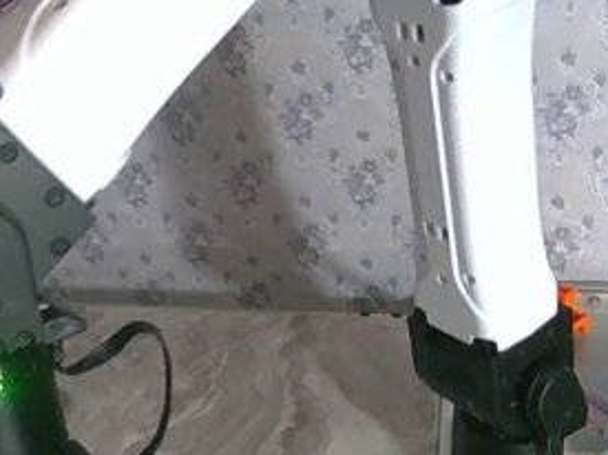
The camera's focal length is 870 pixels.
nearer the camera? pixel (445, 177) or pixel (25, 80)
Pixel (25, 80)
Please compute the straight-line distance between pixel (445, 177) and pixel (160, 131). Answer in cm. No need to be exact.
Around 48 cm
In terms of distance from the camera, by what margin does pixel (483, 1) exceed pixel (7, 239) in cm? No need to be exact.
Around 11 cm
